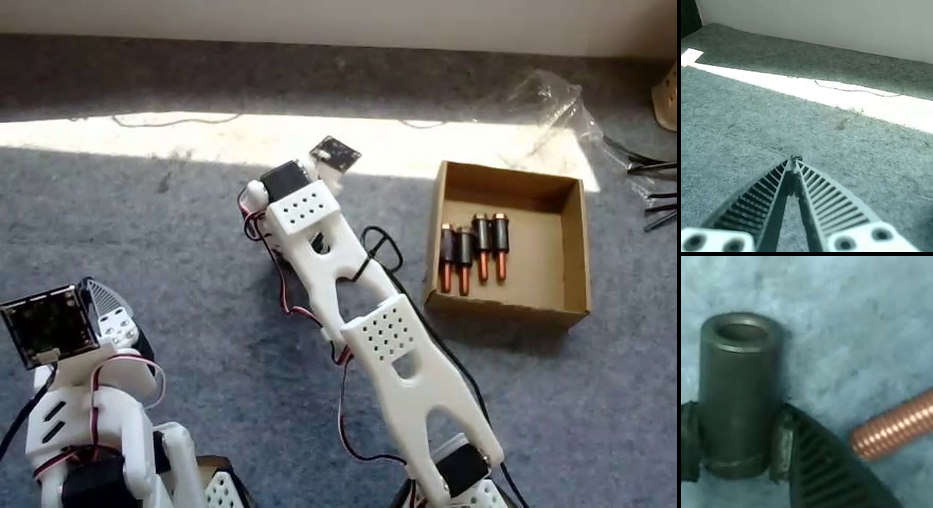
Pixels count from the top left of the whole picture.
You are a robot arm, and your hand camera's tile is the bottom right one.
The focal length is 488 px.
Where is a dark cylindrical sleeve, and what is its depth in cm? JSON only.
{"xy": [740, 388], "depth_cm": 9.8}
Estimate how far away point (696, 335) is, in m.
0.111
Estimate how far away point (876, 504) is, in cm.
8.9
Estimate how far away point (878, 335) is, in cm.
10.8
